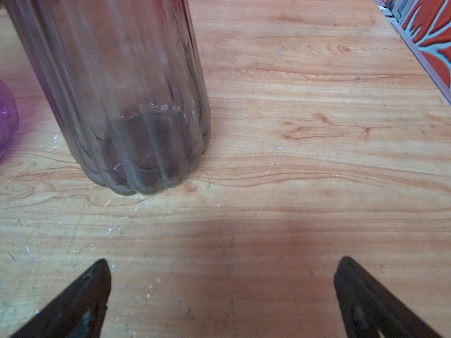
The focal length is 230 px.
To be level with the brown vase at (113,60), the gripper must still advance 5 cm.
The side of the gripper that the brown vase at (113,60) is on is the left.
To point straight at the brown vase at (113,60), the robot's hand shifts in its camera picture up.
